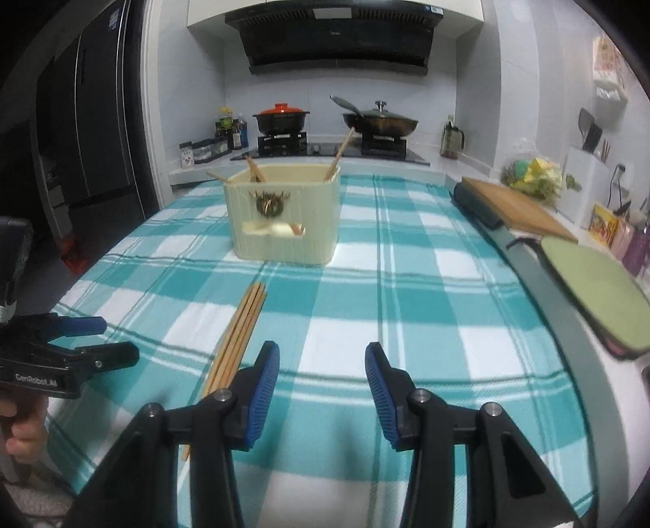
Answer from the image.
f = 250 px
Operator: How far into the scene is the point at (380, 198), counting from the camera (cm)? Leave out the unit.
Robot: 59.0
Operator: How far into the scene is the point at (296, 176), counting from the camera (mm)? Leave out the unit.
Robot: 401
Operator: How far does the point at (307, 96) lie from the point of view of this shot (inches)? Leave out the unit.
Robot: 40.5
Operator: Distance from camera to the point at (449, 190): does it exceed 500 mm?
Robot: yep
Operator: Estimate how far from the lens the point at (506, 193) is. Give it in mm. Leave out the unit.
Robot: 482
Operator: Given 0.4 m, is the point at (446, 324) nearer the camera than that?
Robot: yep
